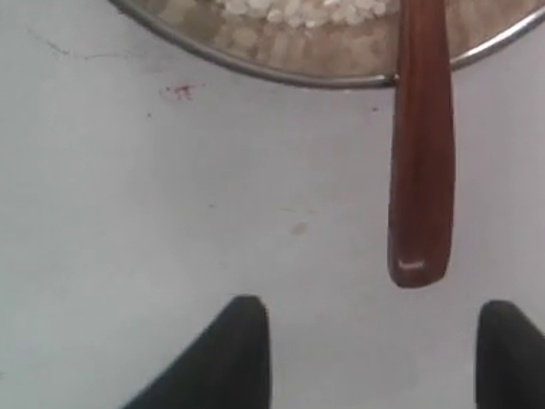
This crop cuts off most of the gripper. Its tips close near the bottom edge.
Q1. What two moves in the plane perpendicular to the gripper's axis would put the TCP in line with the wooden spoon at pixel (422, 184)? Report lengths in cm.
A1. 1.0 right, 2.1 up

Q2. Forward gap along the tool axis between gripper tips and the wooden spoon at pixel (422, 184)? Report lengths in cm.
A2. 5.0

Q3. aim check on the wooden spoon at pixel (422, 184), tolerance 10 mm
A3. no

